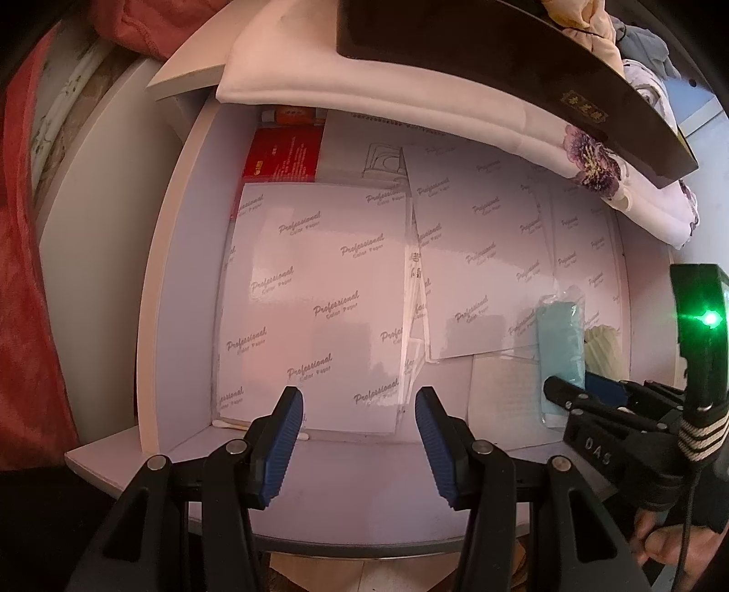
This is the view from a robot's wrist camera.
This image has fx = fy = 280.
[INFO] 3D dist the spot at pixel (493, 179) to the cotton swab seen at (228, 425): 28.3 centimetres
[INFO] farther of the white folded cloth seen at (410, 96) and the cotton swab seen at (228, 425): the cotton swab
[INFO] measured depth of the spot at pixel (314, 334): 18.2 centimetres
